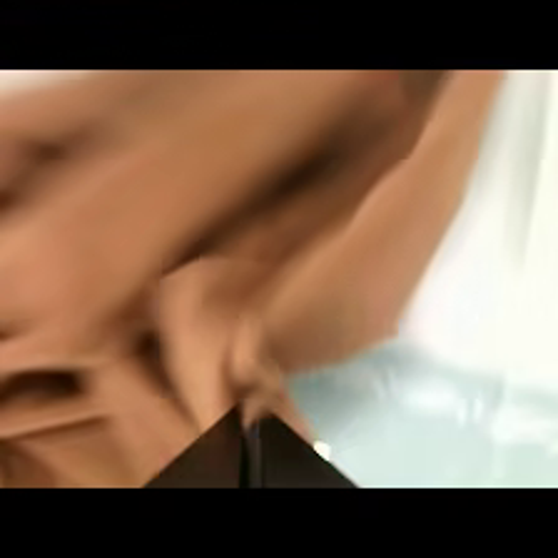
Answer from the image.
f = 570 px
Input: distance from camera to point (514, 439)?
[a] 0.049 meters
[b] 0.211 meters
[c] 0.101 meters
Output: [b]
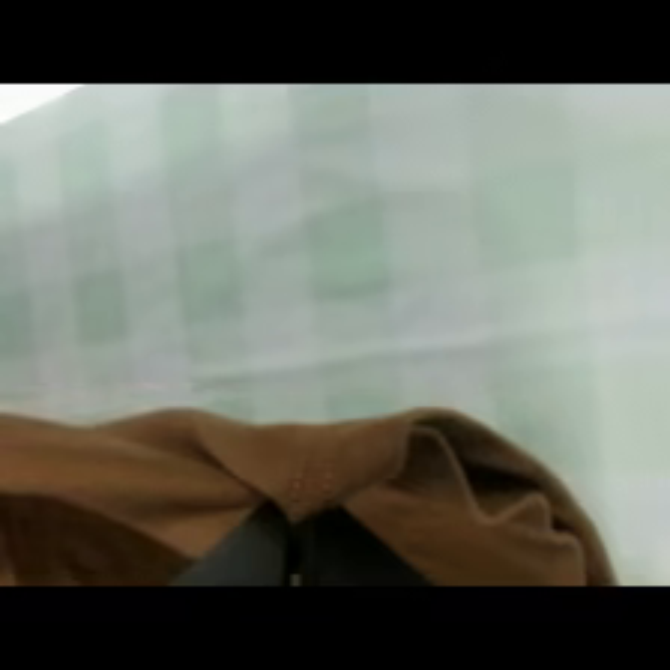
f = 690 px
Input: distance from camera to point (79, 372)?
[a] 0.652 meters
[b] 0.410 meters
[c] 1.035 meters
Output: [b]
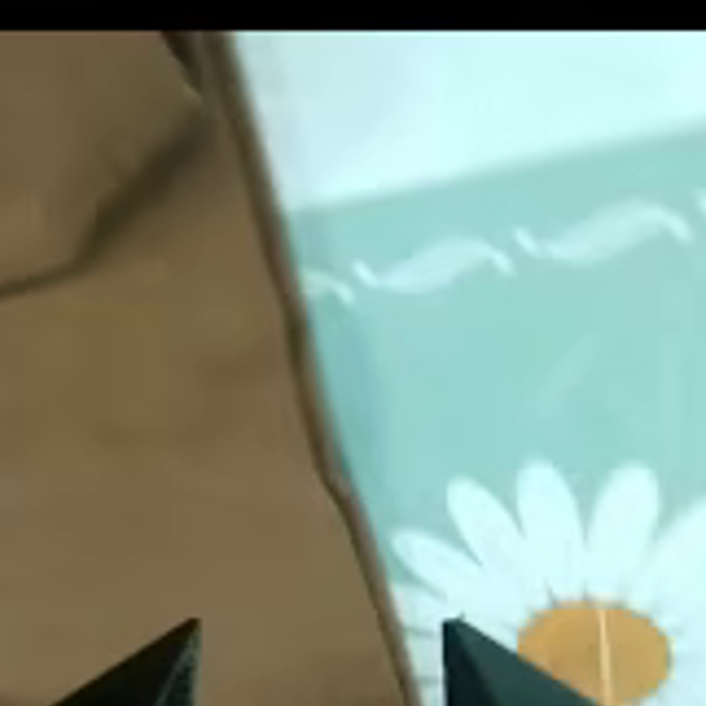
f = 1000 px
Input: distance from camera to point (151, 203)?
[a] 0.479 meters
[b] 0.247 meters
[c] 0.930 meters
Output: [b]
